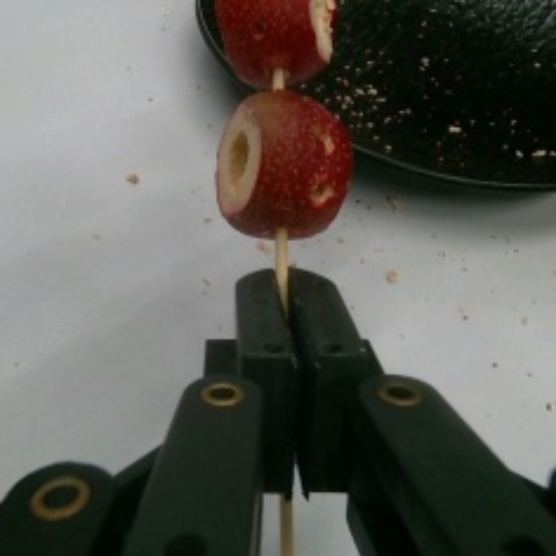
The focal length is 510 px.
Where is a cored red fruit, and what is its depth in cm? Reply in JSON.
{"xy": [286, 149], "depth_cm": 8.1}
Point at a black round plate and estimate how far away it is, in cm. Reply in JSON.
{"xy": [491, 93], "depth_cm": 23.1}
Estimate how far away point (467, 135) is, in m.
0.207
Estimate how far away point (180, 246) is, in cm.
17.0
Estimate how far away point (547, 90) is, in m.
0.235
